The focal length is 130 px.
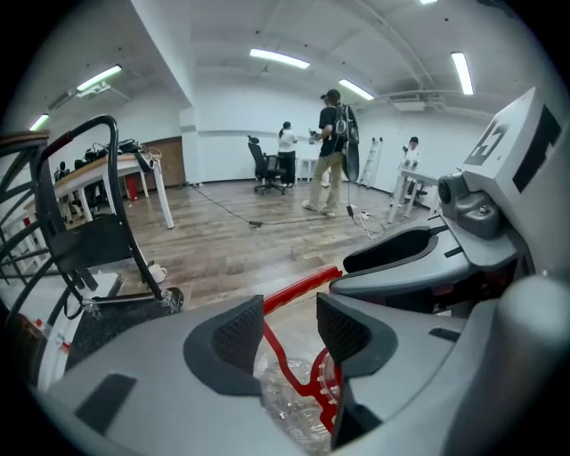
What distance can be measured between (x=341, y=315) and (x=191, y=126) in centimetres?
429.9

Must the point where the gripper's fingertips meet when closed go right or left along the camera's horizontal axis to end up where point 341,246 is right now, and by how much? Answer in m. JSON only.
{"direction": "right", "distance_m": 0.439}

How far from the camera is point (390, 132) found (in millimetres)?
3251

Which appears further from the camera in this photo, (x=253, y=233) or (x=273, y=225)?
(x=273, y=225)

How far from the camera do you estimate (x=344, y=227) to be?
4.743 feet

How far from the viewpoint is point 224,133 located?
9.970ft

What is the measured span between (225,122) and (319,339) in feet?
14.658

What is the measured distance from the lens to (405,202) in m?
3.166

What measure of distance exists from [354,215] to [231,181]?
355.1 cm

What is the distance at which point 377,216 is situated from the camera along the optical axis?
6.140 ft

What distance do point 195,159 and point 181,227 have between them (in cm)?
285.2

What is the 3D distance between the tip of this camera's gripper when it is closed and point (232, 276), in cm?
76.1

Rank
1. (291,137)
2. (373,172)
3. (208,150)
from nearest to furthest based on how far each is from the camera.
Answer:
(291,137)
(208,150)
(373,172)

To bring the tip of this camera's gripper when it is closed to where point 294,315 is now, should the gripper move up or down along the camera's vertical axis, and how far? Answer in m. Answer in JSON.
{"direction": "down", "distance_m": 0.355}

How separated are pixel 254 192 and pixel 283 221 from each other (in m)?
1.422

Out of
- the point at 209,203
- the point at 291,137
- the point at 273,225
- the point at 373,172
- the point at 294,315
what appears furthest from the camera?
the point at 373,172

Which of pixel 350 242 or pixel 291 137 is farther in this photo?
pixel 291 137

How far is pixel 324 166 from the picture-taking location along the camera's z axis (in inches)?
59.74

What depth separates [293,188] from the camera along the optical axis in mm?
3197

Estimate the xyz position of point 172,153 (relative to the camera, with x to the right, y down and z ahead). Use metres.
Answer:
(-3.162, -2.039, 2.702)

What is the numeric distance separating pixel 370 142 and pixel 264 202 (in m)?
4.768

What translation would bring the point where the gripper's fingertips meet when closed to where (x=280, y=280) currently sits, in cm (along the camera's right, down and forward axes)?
(-5.5, 24.8, 64.0)

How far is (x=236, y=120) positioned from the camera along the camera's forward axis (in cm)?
294.2

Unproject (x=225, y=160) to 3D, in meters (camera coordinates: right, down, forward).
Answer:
(-1.809, -1.945, 3.420)

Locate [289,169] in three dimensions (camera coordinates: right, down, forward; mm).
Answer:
(-4, -1392, 3029)

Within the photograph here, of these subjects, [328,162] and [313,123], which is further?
[313,123]

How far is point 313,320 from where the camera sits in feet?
1.815
